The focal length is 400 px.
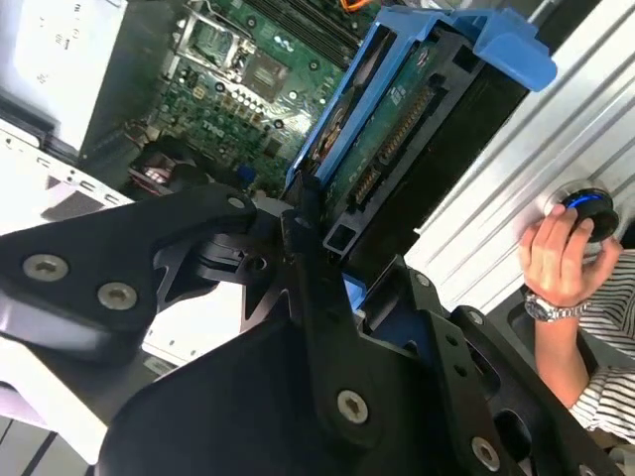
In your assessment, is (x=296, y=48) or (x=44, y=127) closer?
(x=44, y=127)

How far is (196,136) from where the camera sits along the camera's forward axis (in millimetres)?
461

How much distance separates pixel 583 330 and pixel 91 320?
966 millimetres

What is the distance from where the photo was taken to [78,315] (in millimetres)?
61

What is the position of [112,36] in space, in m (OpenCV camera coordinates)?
(-0.146, -0.144, 0.280)

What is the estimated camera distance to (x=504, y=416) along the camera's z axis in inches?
3.76

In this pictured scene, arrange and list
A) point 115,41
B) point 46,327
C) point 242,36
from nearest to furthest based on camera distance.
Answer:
point 46,327
point 115,41
point 242,36

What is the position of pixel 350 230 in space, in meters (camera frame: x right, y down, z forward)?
(0.011, -0.002, 0.124)

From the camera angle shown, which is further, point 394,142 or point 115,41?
point 115,41

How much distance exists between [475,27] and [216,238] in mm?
87

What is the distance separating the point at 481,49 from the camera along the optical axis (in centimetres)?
9.2

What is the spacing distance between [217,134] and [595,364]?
2.413ft

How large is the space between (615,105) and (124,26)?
0.494m

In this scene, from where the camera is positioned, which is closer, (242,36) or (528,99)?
(242,36)

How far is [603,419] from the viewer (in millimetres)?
628

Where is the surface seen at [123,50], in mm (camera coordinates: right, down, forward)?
(-149, -144, 301)

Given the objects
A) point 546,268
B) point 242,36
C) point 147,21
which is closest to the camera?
point 147,21

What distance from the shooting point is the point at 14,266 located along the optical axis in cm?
6.3

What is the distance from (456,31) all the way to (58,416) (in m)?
0.123

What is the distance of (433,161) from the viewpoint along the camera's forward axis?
0.110 m

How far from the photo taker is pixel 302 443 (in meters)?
0.061

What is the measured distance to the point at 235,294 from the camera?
612 millimetres

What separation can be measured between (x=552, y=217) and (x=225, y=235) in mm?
477
